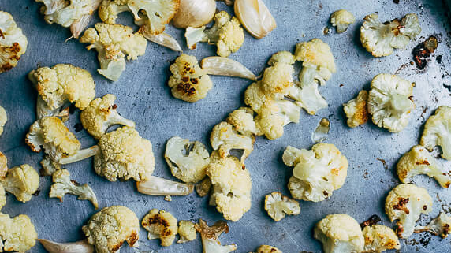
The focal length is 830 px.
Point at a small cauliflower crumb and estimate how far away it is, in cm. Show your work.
Location: (188, 79)
Edge pixels: (177, 57), (199, 100)
Span in pixels = √((199 - 177)² + (100 - 57)²) = 48 px
Physical span ≈ 2.9 cm
Distance = focal length × physical span / span in pixels = 830 × 2.9 / 48 = 50.1 cm
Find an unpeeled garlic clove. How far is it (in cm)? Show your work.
Location: (226, 68)
Edge pixels: (201, 61), (257, 76)
Span in pixels = √((257 - 201)² + (76 - 61)²) = 58 px
Physical span ≈ 3.5 cm
Distance = focal length × physical span / span in pixels = 830 × 3.5 / 58 = 50.1 cm
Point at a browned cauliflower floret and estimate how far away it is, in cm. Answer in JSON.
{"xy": [109, 236], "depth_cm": 48.8}
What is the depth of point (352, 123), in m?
0.50
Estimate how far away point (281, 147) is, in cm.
50.7
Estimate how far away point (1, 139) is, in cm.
49.9
